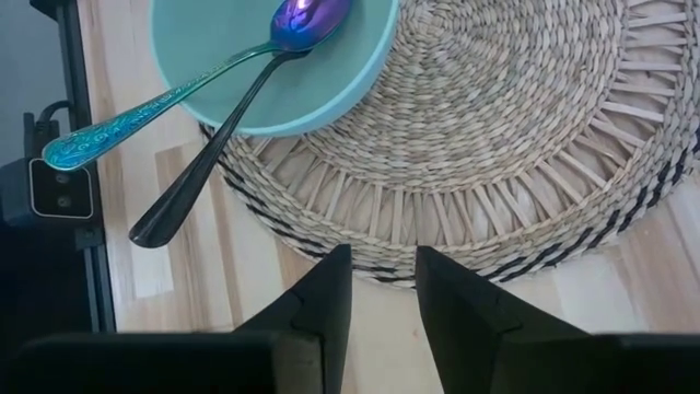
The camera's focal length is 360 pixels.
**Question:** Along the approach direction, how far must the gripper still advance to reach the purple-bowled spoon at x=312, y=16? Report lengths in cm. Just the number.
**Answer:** 15.5

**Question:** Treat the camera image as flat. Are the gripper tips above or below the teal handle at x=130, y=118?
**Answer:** Below.

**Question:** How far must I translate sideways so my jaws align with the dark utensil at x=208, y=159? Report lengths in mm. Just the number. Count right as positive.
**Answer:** -81

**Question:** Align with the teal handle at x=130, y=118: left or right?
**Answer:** left

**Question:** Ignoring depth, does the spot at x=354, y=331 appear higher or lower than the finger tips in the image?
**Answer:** Lower.

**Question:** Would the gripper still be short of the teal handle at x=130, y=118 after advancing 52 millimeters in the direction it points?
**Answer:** Yes.

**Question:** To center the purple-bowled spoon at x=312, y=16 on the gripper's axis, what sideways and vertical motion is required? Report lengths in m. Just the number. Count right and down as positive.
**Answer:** -0.036, -0.085

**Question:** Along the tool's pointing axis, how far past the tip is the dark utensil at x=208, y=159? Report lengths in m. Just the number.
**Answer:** 0.073

